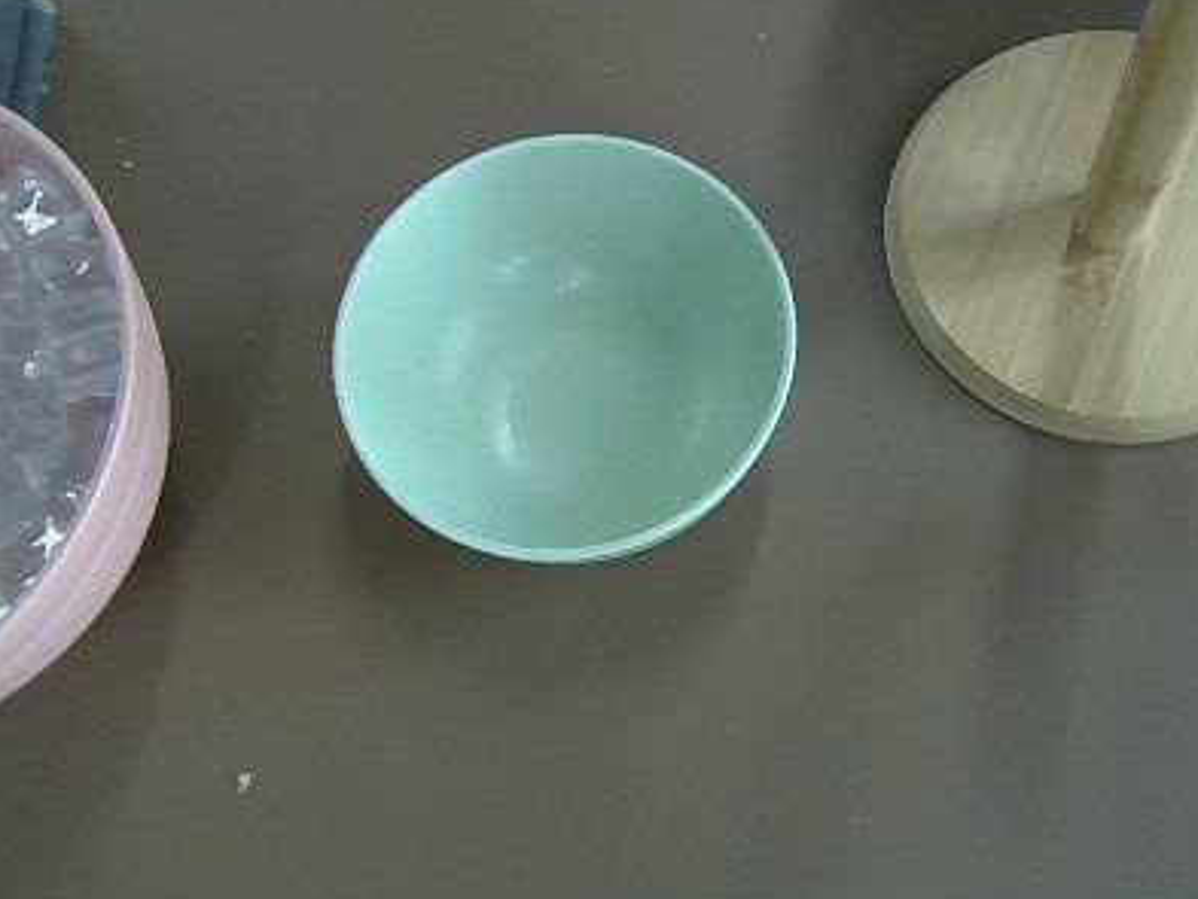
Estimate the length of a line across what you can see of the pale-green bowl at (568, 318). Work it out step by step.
Real span ≈ 13.2 cm
Edge pixels: (336, 347), (794, 347)
Span in pixels = 794 - 336 = 458 px
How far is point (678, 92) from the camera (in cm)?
50.1
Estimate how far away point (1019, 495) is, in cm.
45.0
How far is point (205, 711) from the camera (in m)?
0.43
